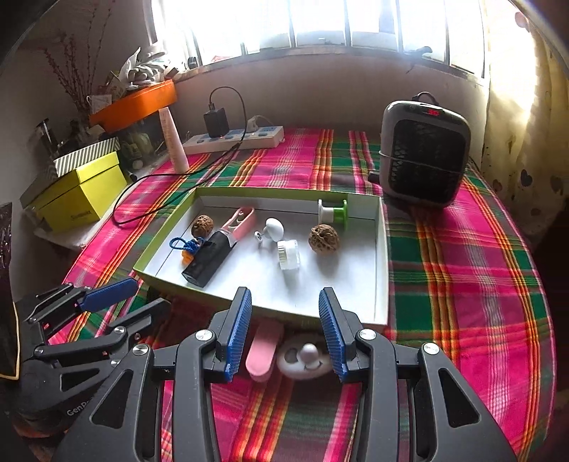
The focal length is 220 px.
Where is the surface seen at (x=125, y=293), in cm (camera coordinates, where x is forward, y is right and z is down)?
(14.7, -13.5, 4.7)

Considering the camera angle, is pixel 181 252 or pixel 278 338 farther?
pixel 181 252

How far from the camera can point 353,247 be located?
221 mm

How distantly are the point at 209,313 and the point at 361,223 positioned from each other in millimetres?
189

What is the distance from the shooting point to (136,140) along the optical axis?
45.6 cm

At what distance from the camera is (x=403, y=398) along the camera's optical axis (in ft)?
0.373

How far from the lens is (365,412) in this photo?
0.043m

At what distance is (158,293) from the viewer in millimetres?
206

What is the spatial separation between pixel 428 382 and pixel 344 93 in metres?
0.575

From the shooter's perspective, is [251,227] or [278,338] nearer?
[278,338]

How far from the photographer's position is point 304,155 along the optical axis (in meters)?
0.385

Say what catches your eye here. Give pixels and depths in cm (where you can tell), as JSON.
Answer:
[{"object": "pink clip", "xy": [263, 350], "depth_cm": 14.0}, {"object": "tray", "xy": [382, 270]}]

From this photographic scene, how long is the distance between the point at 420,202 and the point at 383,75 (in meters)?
0.381

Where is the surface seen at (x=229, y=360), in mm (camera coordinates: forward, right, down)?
(70, -20, 45)

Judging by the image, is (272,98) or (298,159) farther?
(272,98)

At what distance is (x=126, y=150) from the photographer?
475 mm

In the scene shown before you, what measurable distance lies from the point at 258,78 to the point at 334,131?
0.250 m

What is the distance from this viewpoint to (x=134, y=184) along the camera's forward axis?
1.386 feet
